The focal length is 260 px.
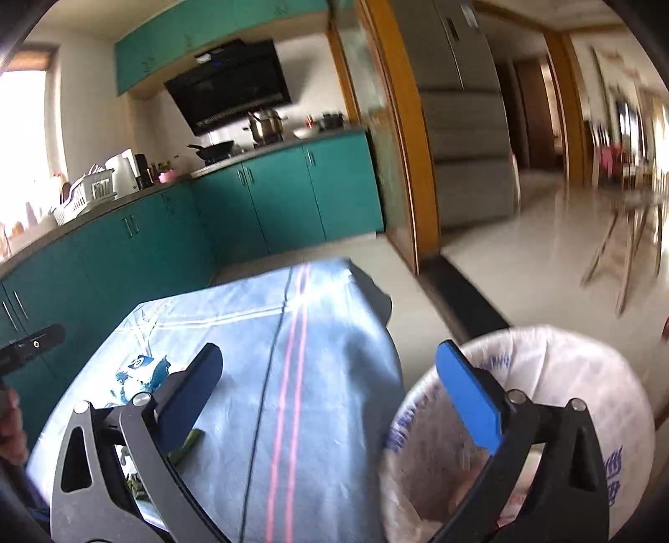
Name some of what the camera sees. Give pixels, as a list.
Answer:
- white-lined trash bin (544, 376)
- wooden stool (630, 253)

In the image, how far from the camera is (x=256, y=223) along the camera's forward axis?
1723 mm

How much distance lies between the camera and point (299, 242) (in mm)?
1817

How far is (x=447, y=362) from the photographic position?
9.6 cm

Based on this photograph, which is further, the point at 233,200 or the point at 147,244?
the point at 233,200

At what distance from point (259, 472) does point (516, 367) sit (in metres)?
0.285

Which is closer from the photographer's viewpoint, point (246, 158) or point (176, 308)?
point (176, 308)

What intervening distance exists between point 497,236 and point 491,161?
0.535 m

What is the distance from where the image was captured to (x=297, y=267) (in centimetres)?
43.9

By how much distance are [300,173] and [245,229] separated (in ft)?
1.785

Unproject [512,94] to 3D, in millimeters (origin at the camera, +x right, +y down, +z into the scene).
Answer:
(3003, -2931, 2680)

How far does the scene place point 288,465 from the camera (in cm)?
15.4

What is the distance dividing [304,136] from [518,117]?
386.9 centimetres

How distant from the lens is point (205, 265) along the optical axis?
1.631 m

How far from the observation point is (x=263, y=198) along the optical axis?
1651 mm

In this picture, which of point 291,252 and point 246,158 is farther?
point 291,252

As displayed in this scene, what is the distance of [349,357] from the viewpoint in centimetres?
24.6

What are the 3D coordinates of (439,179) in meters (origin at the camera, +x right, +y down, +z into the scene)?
(0.693, -0.590, 1.484)
